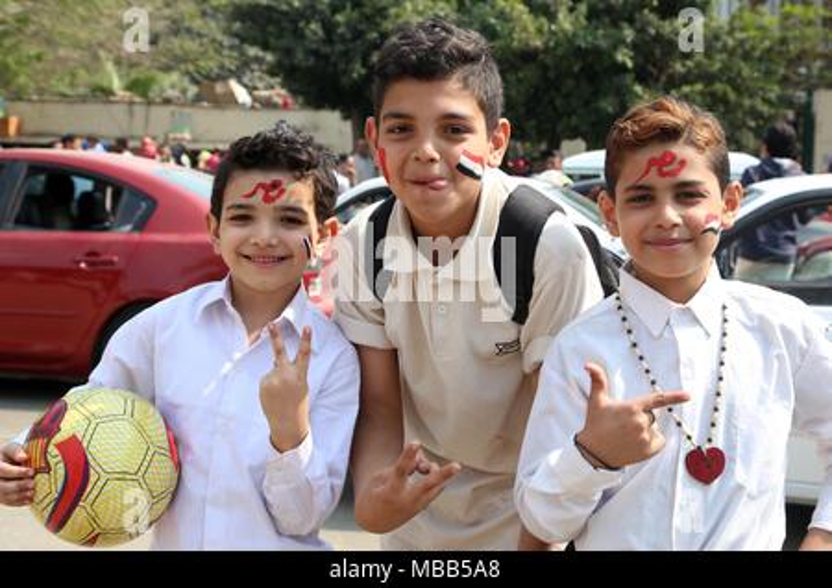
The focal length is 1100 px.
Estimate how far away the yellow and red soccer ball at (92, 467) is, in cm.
209.0
